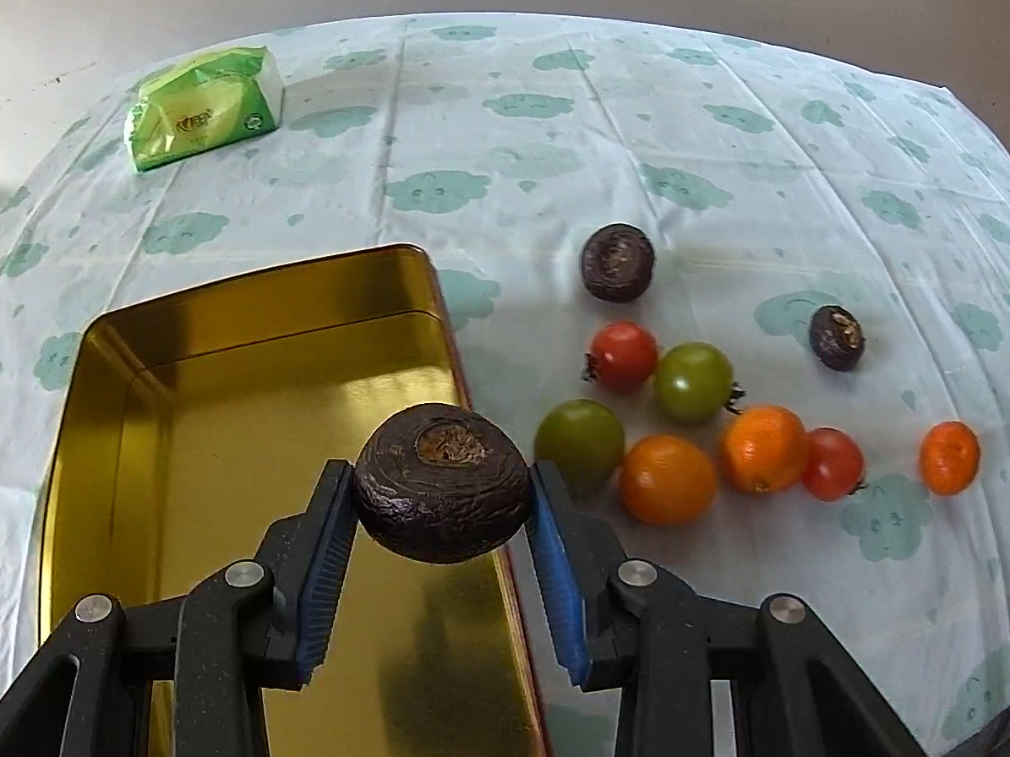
Suppose the dark wrinkled fruit at (443,483) is rotated so it points at the green tissue pack. Does it then point right or left in the camera's view?
left
Measuring distance in pixels from the image's bottom edge, which of the red tomato at (621,357) or the green tissue pack is farther?
the green tissue pack
If the image's left-right axis were reversed, which side of the dark wrinkled fruit at (443,483) would the green tissue pack be on: right or left?
right
If the wrist turned the camera away from the gold tray at (208,407), would it be turning right or left?
right
